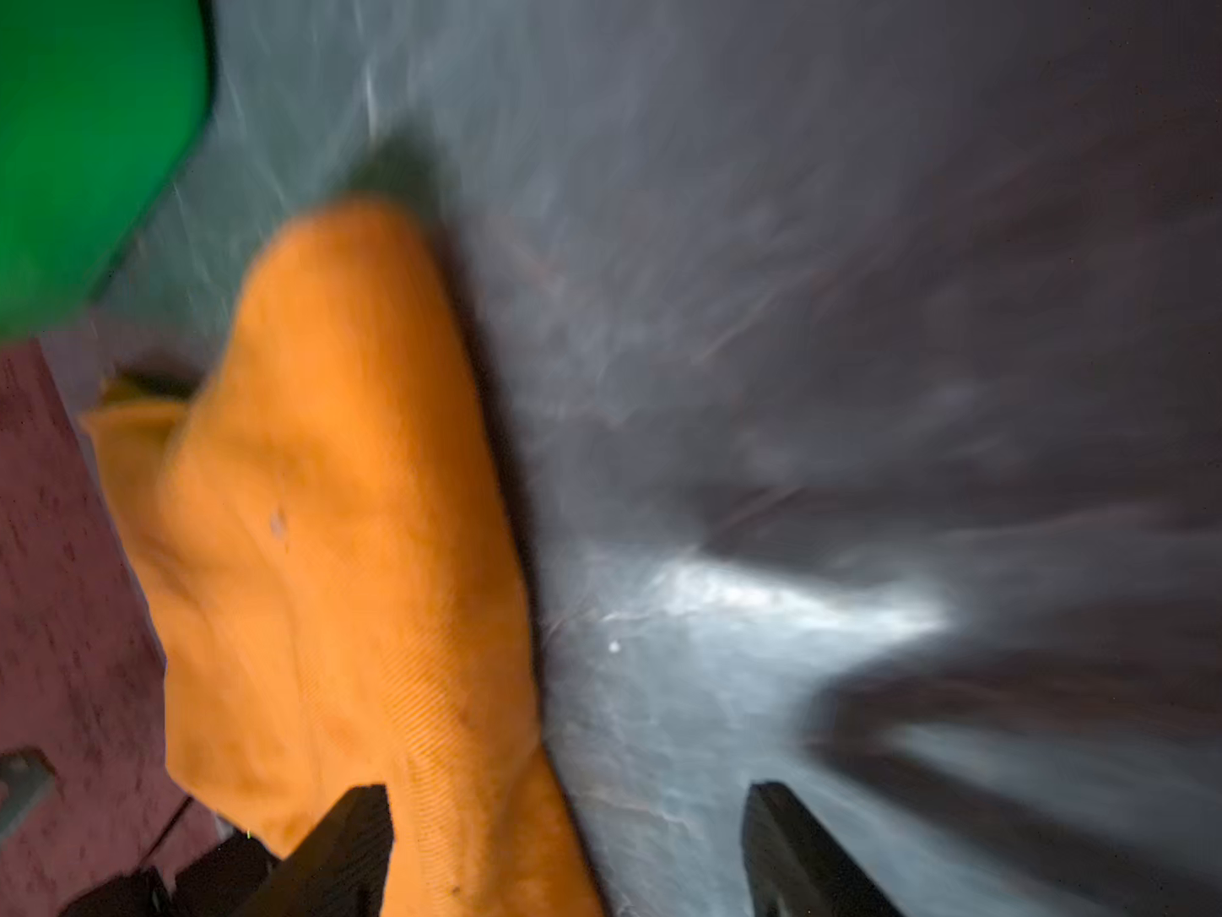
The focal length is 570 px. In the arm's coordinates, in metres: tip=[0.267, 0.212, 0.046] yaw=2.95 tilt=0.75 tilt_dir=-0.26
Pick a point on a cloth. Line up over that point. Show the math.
Cloth: at (306, 504)
Spot straight below the gripper: (684, 700)
Offset right in the picture ≈ -0.091 m
Offset up in the picture ≈ 0.025 m
Picture right, in the arm's axes = (cos(yaw), sin(yaw)) = (cos(2.95), sin(2.95)) = (-0.982, 0.190)
Picture up, in the arm's axes = (-sin(yaw), cos(yaw)) = (-0.190, -0.982)
Move = offset right × picture right + offset up × picture up = -0.091 × (-0.982, 0.190) + 0.025 × (-0.190, -0.982) = (0.085, -0.042) m
Goal = tip + move = (0.267, 0.212) + (0.085, -0.042) = (0.352, 0.170) m
Length of the move = √(0.085² + (-0.042)²) = 0.095 m
Lined up before moving (within 0.02 m)? 0.095 ≥ 0.02, so no
